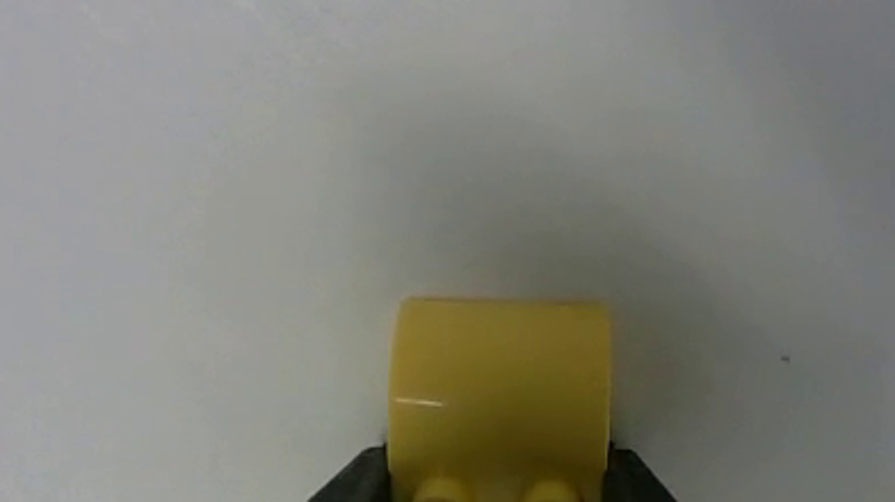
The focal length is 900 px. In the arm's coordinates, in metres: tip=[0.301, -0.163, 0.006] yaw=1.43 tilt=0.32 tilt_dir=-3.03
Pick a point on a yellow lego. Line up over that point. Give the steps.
Yellow lego: pixel (501, 382)
Where the gripper would land: (502, 472)
Offset right in the image ≈ 0.001 m
Offset up in the image ≈ 0.025 m
Image right, in the arm's axes = (cos(yaw), sin(yaw)) = (cos(1.43), sin(1.43)) = (0.140, 0.990)
Image up, in the arm's axes = (-sin(yaw), cos(yaw)) = (-0.990, 0.140)
Move = offset right × image right + offset up × image up = 0.001 × (0.140, 0.990) + 0.025 × (-0.990, 0.140) = (-0.025, 0.004) m
New position = tip + move = (0.301, -0.163) + (-0.025, 0.004) = (0.276, -0.159) m
Distance to move = √((-0.025)² + 0.004²) = 0.025 m
Lined up already (within 0.02 m)? 0.025 ≥ 0.02, so no
